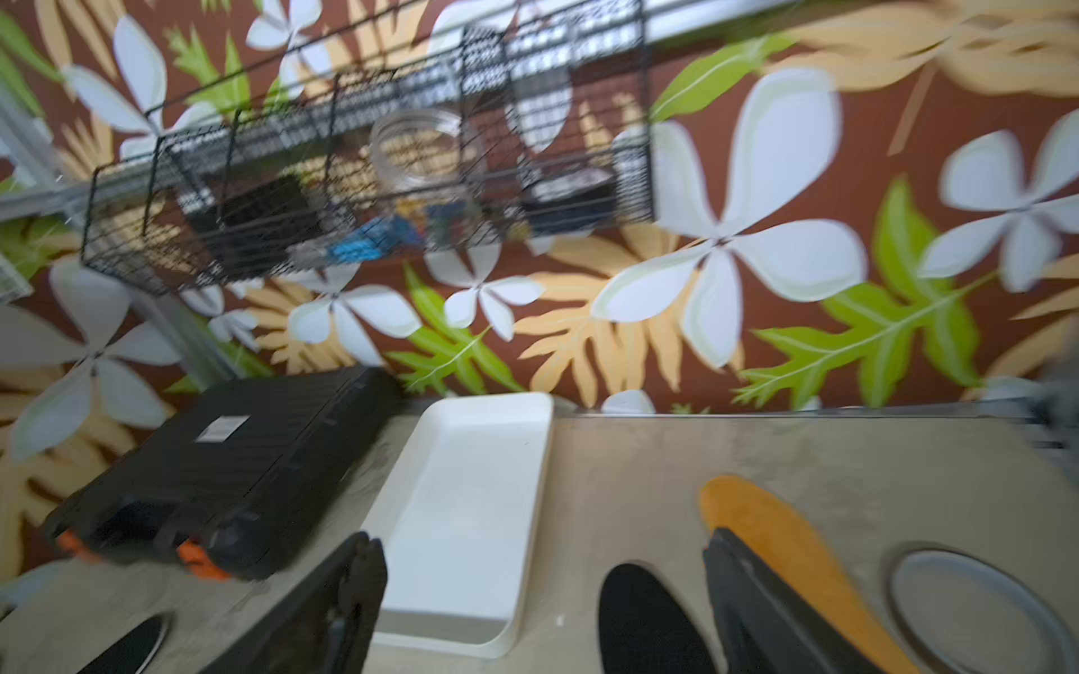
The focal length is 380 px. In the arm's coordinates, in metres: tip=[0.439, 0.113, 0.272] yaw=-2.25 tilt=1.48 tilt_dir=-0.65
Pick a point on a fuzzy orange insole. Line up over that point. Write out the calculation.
Fuzzy orange insole: at (739, 509)
Going straight down, the gripper lands: below the picture
Error right in the picture ~ 0.131 m
Error up in the picture ~ 0.169 m
Picture right, in the arm's axes = (cos(yaw), sin(yaw)) = (cos(-2.25), sin(-2.25)) = (-0.628, -0.778)
Picture up, in the arm's axes = (-sin(yaw), cos(yaw)) = (0.778, -0.628)
Move = error right * picture right + error up * picture up = 0.131 * (-0.628, -0.778) + 0.169 * (0.778, -0.628) = (0.049, -0.208) m
New position = tip + move = (0.439, 0.113) + (0.049, -0.208) = (0.488, -0.095) m
Distance to move = sqrt(0.049**2 + (-0.208)**2) = 0.214 m
Lined up already (within 0.02 m)? 0.214 >= 0.02, so no
